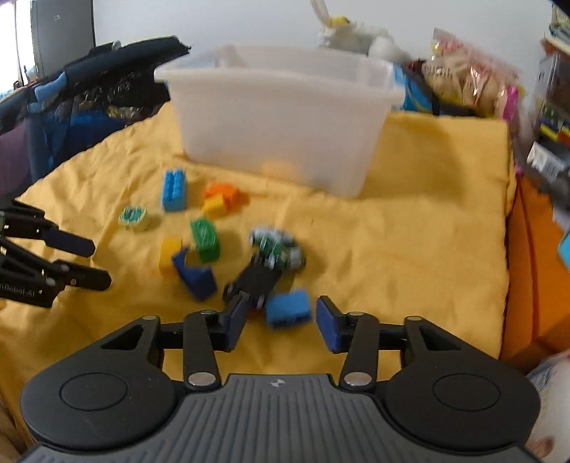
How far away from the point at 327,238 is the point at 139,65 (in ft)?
2.05

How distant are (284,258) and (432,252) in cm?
15.1

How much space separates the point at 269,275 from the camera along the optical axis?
199 millimetres

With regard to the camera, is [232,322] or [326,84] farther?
[326,84]

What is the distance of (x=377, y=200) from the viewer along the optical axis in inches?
11.51

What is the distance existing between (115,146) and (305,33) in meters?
0.65

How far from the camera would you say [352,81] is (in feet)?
1.02

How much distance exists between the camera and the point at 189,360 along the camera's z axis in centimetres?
6.5

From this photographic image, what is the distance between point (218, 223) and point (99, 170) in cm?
22.6

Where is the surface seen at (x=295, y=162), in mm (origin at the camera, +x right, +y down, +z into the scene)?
(13, -84, 276)

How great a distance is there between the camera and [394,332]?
0.08m

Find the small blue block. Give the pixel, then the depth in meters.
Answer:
(287, 308), 0.178 meters

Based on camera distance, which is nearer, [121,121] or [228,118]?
[228,118]

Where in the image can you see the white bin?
(281, 117)

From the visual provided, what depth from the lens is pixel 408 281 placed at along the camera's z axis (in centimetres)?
21.0

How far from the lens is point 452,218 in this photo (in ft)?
0.88

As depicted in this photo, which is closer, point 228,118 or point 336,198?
point 228,118

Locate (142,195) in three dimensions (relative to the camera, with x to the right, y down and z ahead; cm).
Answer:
(-16.2, -5.2, 27.4)

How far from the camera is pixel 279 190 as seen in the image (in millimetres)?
270
